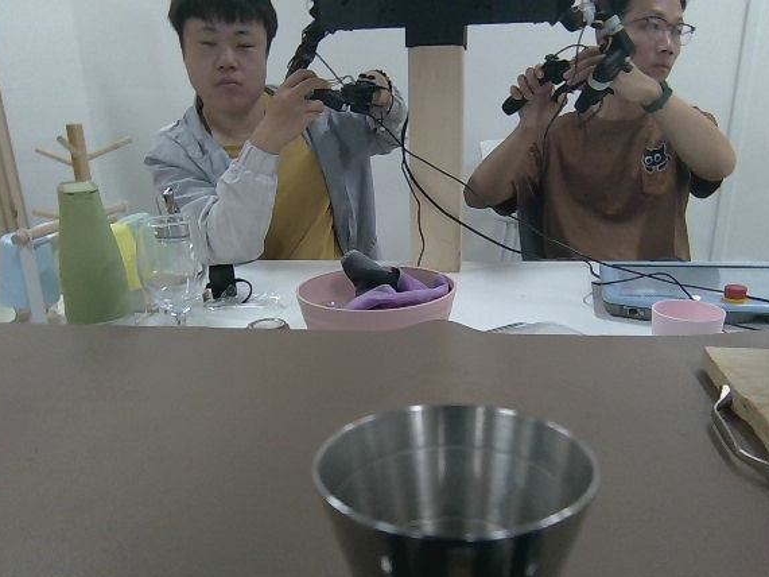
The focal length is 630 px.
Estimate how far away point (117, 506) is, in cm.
35.2
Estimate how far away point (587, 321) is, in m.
0.90
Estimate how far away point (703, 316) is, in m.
0.70
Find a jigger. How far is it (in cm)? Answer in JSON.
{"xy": [455, 502], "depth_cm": 17.0}
